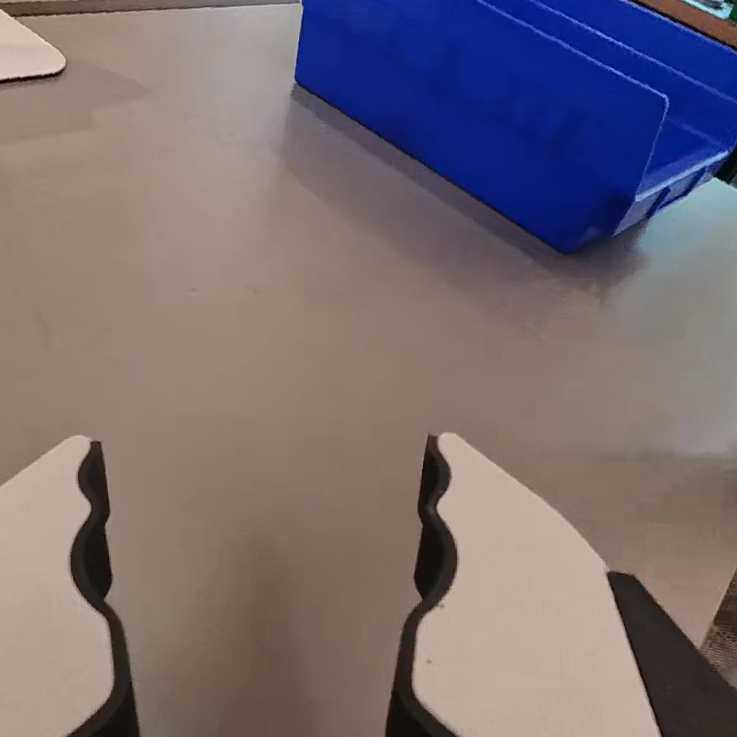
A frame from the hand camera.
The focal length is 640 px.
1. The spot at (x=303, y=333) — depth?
The depth is 12.6 inches.
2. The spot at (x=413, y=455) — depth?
The depth is 11.0 inches.
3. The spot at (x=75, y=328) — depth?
The depth is 10.6 inches.
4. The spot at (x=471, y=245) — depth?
The depth is 17.5 inches.
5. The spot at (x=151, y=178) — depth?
The depth is 15.1 inches.
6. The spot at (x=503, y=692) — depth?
The depth is 2.8 inches.
